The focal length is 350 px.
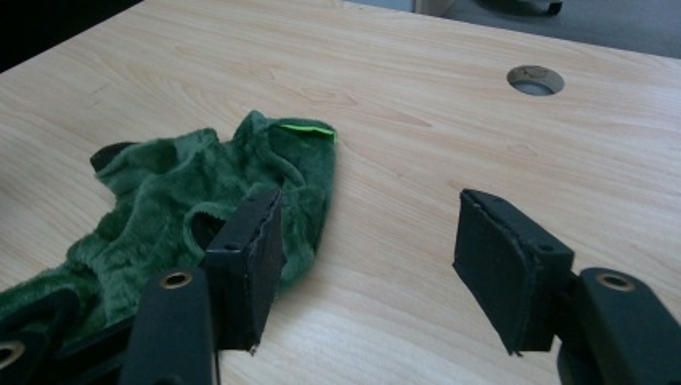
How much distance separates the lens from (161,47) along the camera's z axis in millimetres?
428

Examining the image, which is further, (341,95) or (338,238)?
(341,95)

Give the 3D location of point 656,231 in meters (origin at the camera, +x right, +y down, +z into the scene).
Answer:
(0.199, 0.025, 0.218)

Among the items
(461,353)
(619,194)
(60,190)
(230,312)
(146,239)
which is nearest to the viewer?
(230,312)

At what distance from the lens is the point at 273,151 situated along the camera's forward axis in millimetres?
258

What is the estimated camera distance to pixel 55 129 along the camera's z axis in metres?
0.34

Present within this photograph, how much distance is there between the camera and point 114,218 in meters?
0.23

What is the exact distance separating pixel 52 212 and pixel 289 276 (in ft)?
0.70

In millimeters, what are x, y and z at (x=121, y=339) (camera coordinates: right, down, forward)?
(-39, 26, 62)

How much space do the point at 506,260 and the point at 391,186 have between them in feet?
0.60

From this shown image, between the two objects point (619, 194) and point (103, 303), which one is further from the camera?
point (619, 194)

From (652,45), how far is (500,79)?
1437 millimetres

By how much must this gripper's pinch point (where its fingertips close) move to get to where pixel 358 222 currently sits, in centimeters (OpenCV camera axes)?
(0.4, 1.4, 12.9)

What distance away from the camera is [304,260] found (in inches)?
7.55

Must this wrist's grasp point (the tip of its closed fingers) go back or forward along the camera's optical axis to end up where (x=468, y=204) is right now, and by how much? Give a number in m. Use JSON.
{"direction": "back", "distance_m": 0.020}

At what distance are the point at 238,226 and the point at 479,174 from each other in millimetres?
221

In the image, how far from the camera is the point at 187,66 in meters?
0.39

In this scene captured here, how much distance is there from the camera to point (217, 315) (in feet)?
0.22

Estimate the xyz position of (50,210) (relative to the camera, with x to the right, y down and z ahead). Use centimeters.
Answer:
(-22.7, 1.5, 27.1)

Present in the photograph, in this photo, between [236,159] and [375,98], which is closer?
[236,159]

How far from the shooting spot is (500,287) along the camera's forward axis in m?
0.08

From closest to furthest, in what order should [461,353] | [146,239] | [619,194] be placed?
[461,353] → [146,239] → [619,194]

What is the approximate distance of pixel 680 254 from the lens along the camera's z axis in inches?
8.18

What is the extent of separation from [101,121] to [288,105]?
186mm

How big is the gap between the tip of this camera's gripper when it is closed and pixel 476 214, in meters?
0.04

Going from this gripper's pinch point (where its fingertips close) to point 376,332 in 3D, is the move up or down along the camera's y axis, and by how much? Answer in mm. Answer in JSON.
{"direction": "down", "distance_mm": 72}

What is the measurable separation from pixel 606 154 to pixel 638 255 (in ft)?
0.29
